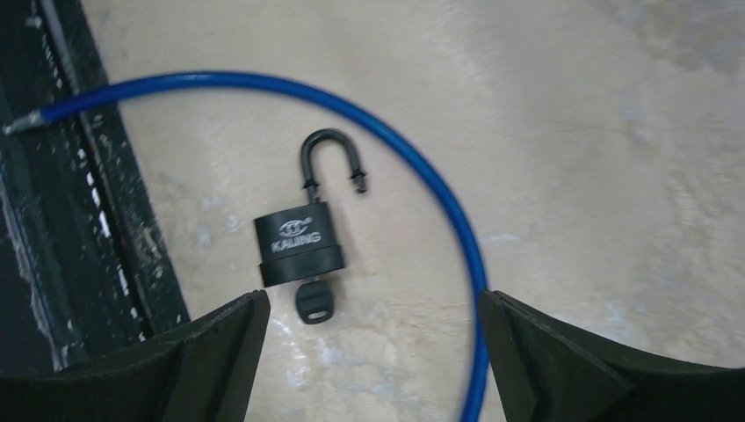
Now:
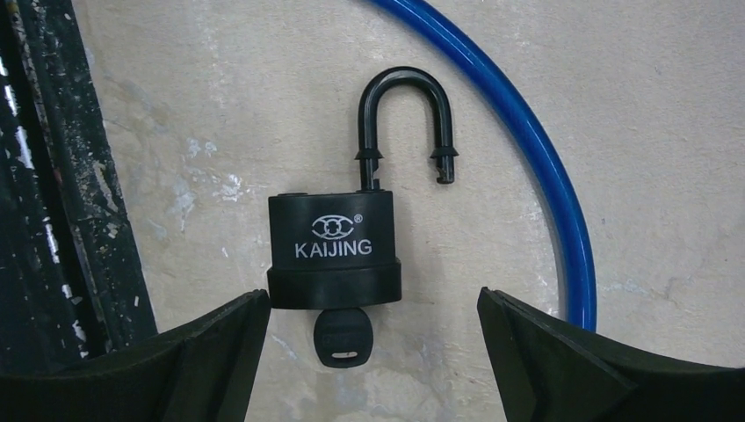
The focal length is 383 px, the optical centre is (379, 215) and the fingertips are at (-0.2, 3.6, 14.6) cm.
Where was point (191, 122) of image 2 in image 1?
[202, 188]
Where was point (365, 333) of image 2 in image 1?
[328, 296]
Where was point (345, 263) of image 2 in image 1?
[304, 249]
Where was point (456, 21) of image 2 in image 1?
[347, 96]
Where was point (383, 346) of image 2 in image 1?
[347, 312]
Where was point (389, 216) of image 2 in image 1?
[328, 215]
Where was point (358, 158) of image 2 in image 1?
[305, 187]
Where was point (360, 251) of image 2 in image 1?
[313, 240]
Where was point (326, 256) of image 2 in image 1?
[292, 247]
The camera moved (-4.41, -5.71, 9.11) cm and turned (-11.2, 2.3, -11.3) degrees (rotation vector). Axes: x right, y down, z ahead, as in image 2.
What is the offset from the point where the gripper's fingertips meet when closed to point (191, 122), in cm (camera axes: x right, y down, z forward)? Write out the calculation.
Same point in image 1: (202, 188)
Lens distortion: small
With the camera's turn undone = (202, 188) rotated by (11.2, -2.3, 11.3) degrees = (192, 71)
Shift in y = 71 - 122 = -51 px
Pixels from centre = 71 - 215 = -144 px
Depth = (focal length × move down - pixels from centre × move ahead) / shift = (383 × (-5.71) - (-144) × 9.11) / (-51) = (-2186.93 - (-1311.84)) / (-51) = -875.09 / (-51) = 17.2 cm
Right of the camera = (x - centre x) × depth / focal length = (191 - 379) × 17.2 / 383 = -8.4 cm
Down from the camera = (y - centre y) × depth / focal length = (122 - 215) × 17.2 / 383 = -4.2 cm
Offset = (right, down, depth) - fingertips = (-8.4, -4.2, 17.2) - (-0.2, 3.6, 14.6) = (-8.2, -7.8, 2.6) cm
Between the fingers? no
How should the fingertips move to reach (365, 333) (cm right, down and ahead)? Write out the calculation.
Same point in image 1: (328, 296)
Lens distortion: small
With the camera's turn undone = (328, 296) rotated by (11.2, -2.3, 11.3) degrees = (306, 208)
Shift in y = 208 - 333 = -125 px
Pixels from centre = 208 - 215 = -7 px
Depth = (focal length × move down - pixels from centre × move ahead) / shift = (383 × (-5.71) - (-7) × 9.11) / (-125) = (-2186.93 - (-63.77)) / (-125) = -2123.16 / (-125) = 17.0 cm
Right of the camera = (x - centre x) × depth / focal length = (365 - 379) × 17.0 / 383 = -0.6 cm
Down from the camera = (y - centre y) × depth / focal length = (333 - 215) × 17.0 / 383 = 5.2 cm
Offset = (right, down, depth) - fingertips = (-0.6, 5.2, 17.0) - (-0.2, 3.6, 14.6) = (-0.4, 1.6, 2.4) cm
Between the fingers? no
